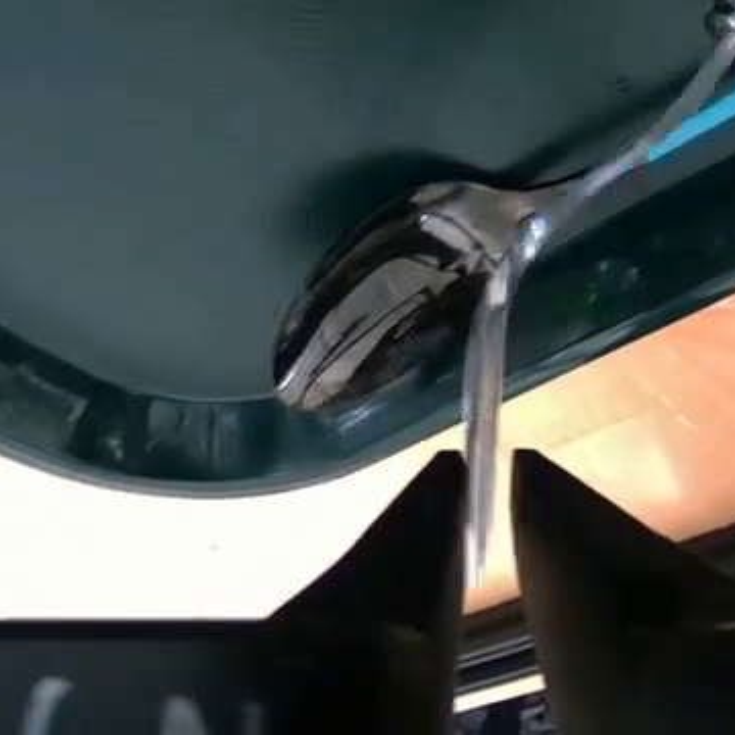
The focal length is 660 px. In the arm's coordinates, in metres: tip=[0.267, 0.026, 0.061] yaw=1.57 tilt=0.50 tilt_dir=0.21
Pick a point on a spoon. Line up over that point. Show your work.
Spoon: pixel (423, 268)
Going straight down, the gripper lands at: (439, 257)
Offset right in the picture ≈ -0.004 m
Offset up in the picture ≈ -0.003 m
Picture right, in the arm's axes = (cos(yaw), sin(yaw)) = (cos(1.57), sin(1.57)) = (0.001, 1.000)
Picture up, in the arm's axes = (-sin(yaw), cos(yaw)) = (-1.000, 0.001)
Move = offset right × picture right + offset up × picture up = -0.004 × (0.001, 1.000) + (-0.003) × (-1.000, 0.001) = (0.003, -0.004) m
New position = tip + move = (0.267, 0.026) + (0.003, -0.004) = (0.270, 0.022) m
Length of the move = √(0.003² + (-0.004)²) = 0.005 m
Lined up before the move (within 0.02 m)? 0.005 < 0.02, so yes
